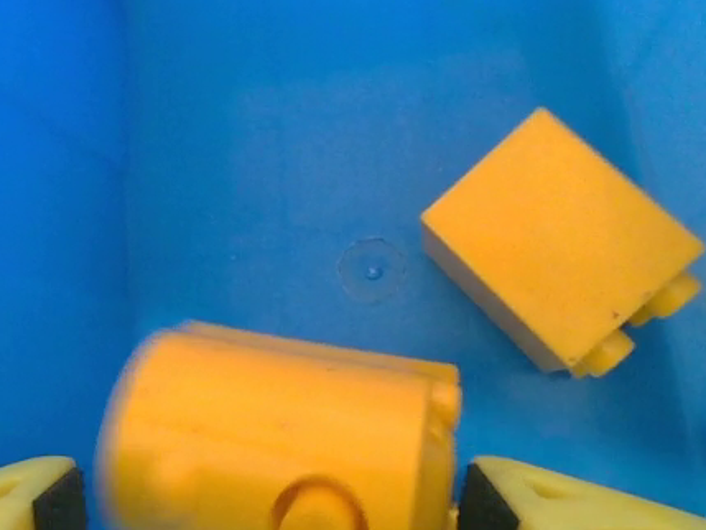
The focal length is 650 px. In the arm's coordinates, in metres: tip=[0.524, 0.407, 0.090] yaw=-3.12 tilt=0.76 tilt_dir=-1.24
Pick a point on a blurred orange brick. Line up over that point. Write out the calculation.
Blurred orange brick: at (280, 473)
Where the gripper would land: (272, 486)
Offset right in the picture: about 0.004 m
Offset up in the picture: about 0.003 m
Picture right, in the arm's axes = (cos(yaw), sin(yaw)) = (cos(-3.12), sin(-3.12)) = (-1.000, -0.022)
Picture up, in the arm's axes = (-sin(yaw), cos(yaw)) = (0.022, -1.000)
Move = offset right * picture right + offset up * picture up = 0.004 * (-1.000, -0.022) + 0.003 * (0.022, -1.000) = (-0.004, -0.003) m
New position = tip + move = (0.524, 0.407) + (-0.004, -0.003) = (0.520, 0.404) m
Length of the move = sqrt((-0.004)^2 + (-0.003)^2) = 0.005 m
Lined up before the move (within 0.02 m)? 0.005 < 0.02, so yes
